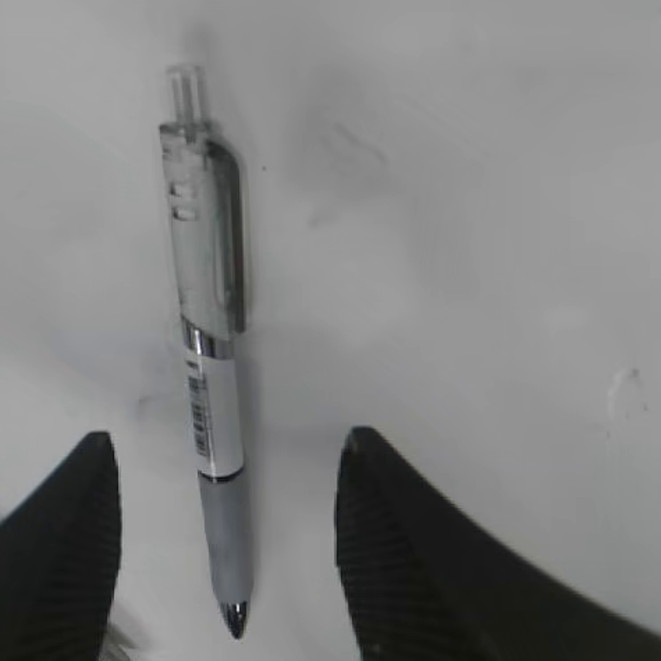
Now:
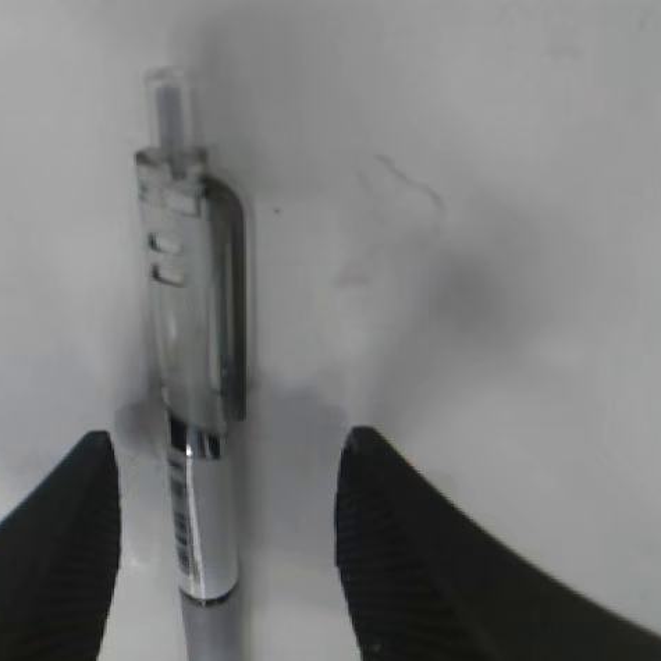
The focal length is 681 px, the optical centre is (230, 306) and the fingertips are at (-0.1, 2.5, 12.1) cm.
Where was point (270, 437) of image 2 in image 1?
[266, 348]
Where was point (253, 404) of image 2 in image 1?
[252, 318]
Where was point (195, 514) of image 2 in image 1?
[208, 405]
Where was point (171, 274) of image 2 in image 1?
[186, 213]
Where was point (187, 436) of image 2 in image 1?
[200, 341]
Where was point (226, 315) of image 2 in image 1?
[228, 246]
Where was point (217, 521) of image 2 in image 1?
[226, 411]
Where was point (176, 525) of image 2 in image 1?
[193, 414]
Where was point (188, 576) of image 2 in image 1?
[203, 457]
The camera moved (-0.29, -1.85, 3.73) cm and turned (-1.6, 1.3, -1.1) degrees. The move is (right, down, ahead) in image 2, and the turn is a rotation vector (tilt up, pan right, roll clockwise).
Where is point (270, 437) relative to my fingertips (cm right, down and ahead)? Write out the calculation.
In image 1: (266, 348)
Lens distortion: small
With the camera's turn undone = (266, 348) rotated by (1.6, -1.3, 1.1) degrees = (250, 329)
Disparity in y = 329 − 437 = -108 px
Pixels from centre = 329 − 306 = 23 px
Depth = (focal length × move down − pixels from centre × move ahead) ÷ disparity = (681 × (-1.85) − 23 × 3.73) ÷ (-108) = (-1259.85 − 85.79) ÷ (-108) = -1345.64 ÷ (-108) = 12.5 cm
Right of the camera = (x − centre x) × depth ÷ focal length = (270 − 230) × 12.5 ÷ 681 = 0.7 cm
Down from the camera = (y − centre y) × depth ÷ focal length = (437 − 306) × 12.5 ÷ 681 = 2.4 cm
From the fingertips = (right, down, depth) − fingertips = (0.7, 2.4, 12.5) − (-0.1, 2.5, 12.1) = (0.8, -0.1, 0.4) cm
Is that point where the fingertips would close? yes
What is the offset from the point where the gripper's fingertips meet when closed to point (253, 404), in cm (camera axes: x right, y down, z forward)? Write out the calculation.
In image 1: (252, 318)
Lens distortion: small
With the camera's turn undone = (252, 318) rotated by (1.6, -1.3, 1.1) degrees = (236, 299)
Disparity in y = 299 − 404 = -105 px
Pixels from centre = 299 − 306 = -7 px
Depth = (focal length × move down − pixels from centre × move ahead) ÷ disparity = (681 × (-1.85) − (-7) × 3.73) ÷ (-105) = (-1259.85 − (-26.11)) ÷ (-105) = -1233.74 ÷ (-105) = 11.7 cm
Right of the camera = (x − centre x) × depth ÷ focal length = (253 − 230) × 11.7 ÷ 681 = 0.4 cm
Down from the camera = (y − centre y) × depth ÷ focal length = (404 − 306) × 11.7 ÷ 681 = 1.7 cm
From the fingertips = (right, down, depth) − fingertips = (0.4, 1.7, 11.7) − (-0.1, 2.5, 12.1) = (0.5, -0.8, -0.4) cm
Is that point where the fingertips would close? yes
